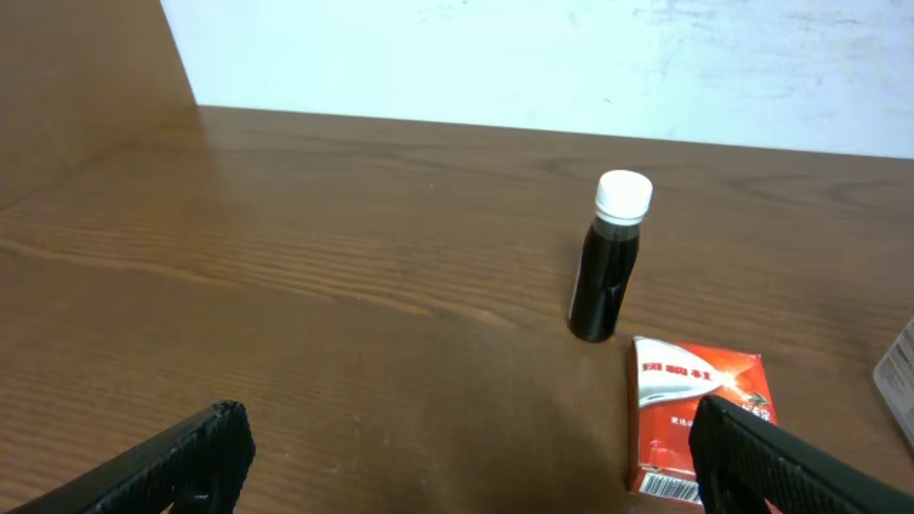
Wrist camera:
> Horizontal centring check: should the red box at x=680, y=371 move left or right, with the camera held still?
left
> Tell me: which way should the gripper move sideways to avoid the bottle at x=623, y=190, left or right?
left
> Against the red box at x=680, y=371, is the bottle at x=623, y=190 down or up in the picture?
up
